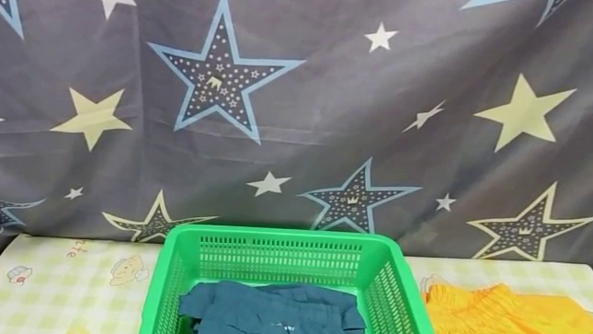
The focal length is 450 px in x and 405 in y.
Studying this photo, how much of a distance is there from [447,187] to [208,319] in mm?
441

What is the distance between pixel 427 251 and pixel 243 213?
0.332 metres

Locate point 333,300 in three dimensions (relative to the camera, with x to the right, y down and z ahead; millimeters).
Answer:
(51, 207, 621)

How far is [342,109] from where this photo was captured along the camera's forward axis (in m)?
0.605

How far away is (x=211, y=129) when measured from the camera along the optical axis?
607 millimetres

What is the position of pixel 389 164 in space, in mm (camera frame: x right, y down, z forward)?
(145, -1, 761)

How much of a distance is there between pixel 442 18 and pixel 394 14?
51mm

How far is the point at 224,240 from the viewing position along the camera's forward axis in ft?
2.286

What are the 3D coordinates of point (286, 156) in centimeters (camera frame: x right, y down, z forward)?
(-1.5, -1.5, 63.2)

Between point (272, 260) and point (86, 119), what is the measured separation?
0.369 meters

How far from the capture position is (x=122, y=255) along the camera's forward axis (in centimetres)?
74.3

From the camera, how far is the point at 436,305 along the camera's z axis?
694mm

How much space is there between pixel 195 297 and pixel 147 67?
34.7 cm

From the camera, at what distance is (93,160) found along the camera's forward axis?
65.3 centimetres

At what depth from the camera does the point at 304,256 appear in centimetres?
71.4

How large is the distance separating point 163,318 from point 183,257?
0.129 meters

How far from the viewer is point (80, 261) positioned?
2.349ft

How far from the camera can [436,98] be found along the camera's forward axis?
637 millimetres
